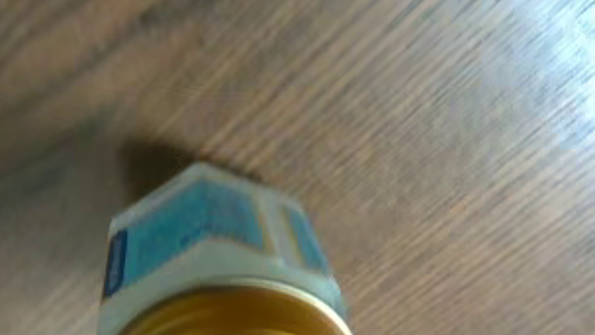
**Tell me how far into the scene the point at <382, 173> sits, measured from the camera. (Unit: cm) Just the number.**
13.9

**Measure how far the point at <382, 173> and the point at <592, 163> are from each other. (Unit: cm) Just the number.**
4.5

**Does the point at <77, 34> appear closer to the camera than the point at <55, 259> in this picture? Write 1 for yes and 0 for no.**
1

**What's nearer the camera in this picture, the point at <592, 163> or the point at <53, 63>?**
point at <53, 63>

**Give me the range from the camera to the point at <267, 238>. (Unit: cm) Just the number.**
10.4

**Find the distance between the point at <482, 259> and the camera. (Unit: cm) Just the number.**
15.4

